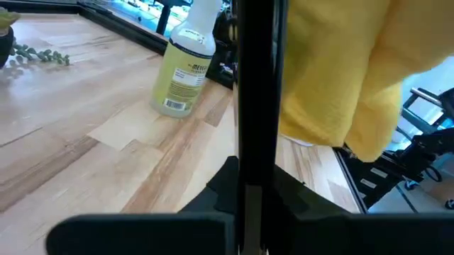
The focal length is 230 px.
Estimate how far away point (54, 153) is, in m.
0.23
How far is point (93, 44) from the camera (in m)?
0.48
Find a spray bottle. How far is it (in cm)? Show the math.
Pixel: (191, 45)
Endpoints: (166, 48), (209, 62)
Size in pixels = √((209 − 166)² + (62 − 48)²) = 45 px
Actual size ≈ 6.3 cm
Distance from the camera = focal length × actual size ÷ size in pixels = 230 × 6.3 ÷ 45 = 32.2 cm
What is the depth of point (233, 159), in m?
0.10
